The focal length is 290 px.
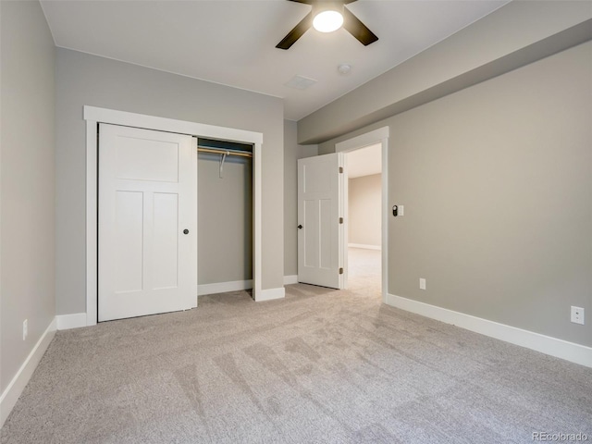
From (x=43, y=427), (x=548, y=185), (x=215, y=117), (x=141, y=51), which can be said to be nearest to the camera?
(x=43, y=427)

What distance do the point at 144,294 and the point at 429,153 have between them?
3.48m

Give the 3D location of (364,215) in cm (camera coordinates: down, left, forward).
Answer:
(-22, -257, 1073)

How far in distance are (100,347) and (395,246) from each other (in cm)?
315

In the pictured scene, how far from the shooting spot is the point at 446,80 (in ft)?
8.71

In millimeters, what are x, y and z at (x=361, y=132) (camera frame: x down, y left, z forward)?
(-1248, -912, 4027)

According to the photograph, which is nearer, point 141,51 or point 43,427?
point 43,427

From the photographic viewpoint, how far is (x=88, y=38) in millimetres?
2613

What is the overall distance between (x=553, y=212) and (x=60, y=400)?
140 inches

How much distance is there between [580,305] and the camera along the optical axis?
2.09 meters

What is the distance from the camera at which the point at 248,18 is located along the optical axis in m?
2.37

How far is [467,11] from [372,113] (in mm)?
1300

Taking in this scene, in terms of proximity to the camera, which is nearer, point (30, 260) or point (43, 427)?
point (43, 427)

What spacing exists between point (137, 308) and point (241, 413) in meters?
2.10

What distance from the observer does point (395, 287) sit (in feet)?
11.6

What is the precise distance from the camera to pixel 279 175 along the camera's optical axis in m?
3.90

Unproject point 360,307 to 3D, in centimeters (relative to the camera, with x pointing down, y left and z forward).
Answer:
(102, -77, 344)

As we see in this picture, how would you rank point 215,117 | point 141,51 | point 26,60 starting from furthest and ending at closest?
point 215,117 > point 141,51 > point 26,60

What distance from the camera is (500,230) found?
8.38 ft

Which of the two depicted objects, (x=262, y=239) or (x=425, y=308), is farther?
(x=262, y=239)

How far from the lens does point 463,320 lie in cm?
281

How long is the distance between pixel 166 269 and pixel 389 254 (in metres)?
2.67

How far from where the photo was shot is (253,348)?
2338 mm
